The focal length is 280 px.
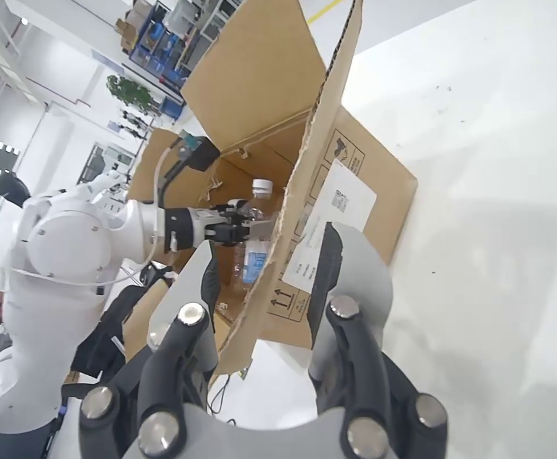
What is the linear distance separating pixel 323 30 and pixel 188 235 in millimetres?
2550

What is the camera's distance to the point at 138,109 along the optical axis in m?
5.822

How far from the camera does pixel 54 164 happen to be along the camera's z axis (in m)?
5.763

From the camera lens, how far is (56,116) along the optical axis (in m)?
5.685

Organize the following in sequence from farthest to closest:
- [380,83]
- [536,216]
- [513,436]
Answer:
[380,83], [536,216], [513,436]

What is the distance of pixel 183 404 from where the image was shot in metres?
0.061

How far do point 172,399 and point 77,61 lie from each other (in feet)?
25.466

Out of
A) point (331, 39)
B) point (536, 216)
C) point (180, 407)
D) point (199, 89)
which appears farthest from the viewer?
point (331, 39)

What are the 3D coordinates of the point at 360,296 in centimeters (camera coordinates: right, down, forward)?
(2.7, 2.2, 9.1)

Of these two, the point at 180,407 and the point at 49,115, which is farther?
the point at 49,115

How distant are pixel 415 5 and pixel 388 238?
5.958 ft

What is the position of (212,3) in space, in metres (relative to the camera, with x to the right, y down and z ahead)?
(-1.041, -3.564, 4.357)

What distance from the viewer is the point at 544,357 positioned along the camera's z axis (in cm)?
19.4

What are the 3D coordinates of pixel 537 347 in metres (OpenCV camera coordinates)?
(0.203, 0.091, 0.200)

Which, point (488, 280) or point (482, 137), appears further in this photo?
point (482, 137)

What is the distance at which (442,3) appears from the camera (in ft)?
4.386

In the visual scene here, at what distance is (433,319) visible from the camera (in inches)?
10.52

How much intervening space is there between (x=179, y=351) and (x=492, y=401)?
265 mm

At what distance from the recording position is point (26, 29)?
5180 mm

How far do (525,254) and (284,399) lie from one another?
328 millimetres

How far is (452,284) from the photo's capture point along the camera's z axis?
0.267 m

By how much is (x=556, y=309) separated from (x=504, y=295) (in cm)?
3.7

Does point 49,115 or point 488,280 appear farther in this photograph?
point 49,115
